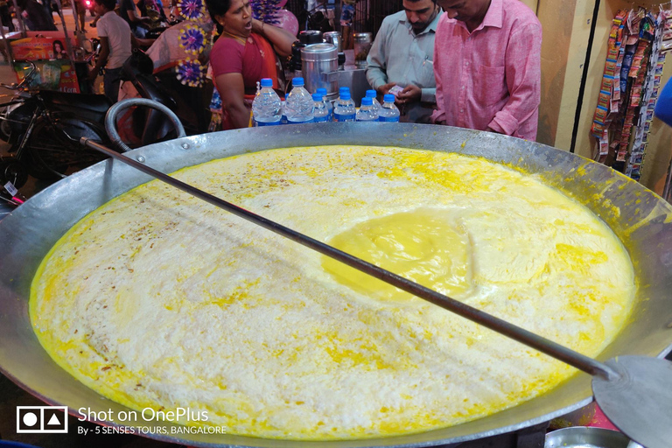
When you look at this photo, can you tell me which of the two, the black motorcycle seat seen at 76,101 or the metal pot handle, is positioned farther away from the camera that took it? Answer in a sentence.
The farther one is the black motorcycle seat.
which is nearer, the surface at 493,79 or the surface at 199,235
Tell me briefly.
Closer: the surface at 199,235
Please tell me the depth of the surface at 560,24 as seen from the camera. Answer in feet. Answer in a sentence.
That's 7.7ft.
Tell me how far into the scene the plastic water bottle seen at 266,105 sits, measured from the camera. Answer in feet. Tell me briefly.
Approximately 6.1ft.
Estimate the camera's range to the surface at 463,269. Answer in feet. Tell me briefly.
Close to 3.5ft.
